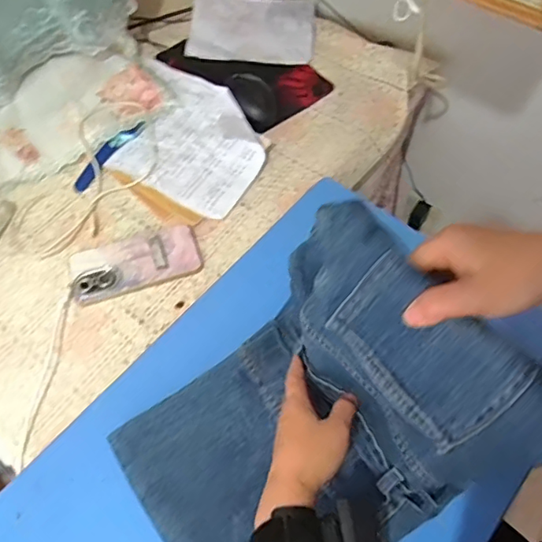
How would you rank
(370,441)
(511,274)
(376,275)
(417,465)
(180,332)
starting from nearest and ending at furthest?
(511,274) → (376,275) → (417,465) → (370,441) → (180,332)

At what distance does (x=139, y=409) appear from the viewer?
611 mm

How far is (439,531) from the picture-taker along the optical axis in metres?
0.498

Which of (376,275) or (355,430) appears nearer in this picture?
(376,275)

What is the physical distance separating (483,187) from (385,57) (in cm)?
34.6

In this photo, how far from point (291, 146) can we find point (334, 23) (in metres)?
0.272

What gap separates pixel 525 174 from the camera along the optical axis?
0.981 m

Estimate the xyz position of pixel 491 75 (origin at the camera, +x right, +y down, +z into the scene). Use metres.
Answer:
(0.353, -0.313, 0.849)

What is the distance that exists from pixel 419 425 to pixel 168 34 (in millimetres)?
815

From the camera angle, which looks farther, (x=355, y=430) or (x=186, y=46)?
(x=186, y=46)

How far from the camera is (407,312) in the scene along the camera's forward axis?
1.191ft

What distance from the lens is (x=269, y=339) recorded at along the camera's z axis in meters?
0.590

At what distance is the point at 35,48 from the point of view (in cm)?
78.2

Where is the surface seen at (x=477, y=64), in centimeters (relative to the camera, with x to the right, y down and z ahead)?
(32.7, -32.9, 84.4)

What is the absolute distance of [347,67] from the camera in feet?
2.954

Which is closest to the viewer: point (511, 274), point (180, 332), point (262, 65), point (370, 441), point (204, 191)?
point (511, 274)

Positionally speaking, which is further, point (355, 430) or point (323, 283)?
point (355, 430)

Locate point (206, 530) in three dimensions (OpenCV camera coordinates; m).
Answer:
(-0.060, 0.241, 0.494)

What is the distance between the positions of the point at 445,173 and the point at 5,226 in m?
0.787

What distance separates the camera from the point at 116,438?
1.760ft

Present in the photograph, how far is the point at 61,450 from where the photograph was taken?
0.585 meters

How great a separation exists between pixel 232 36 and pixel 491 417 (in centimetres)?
77.8

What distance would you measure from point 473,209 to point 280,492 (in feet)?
2.823
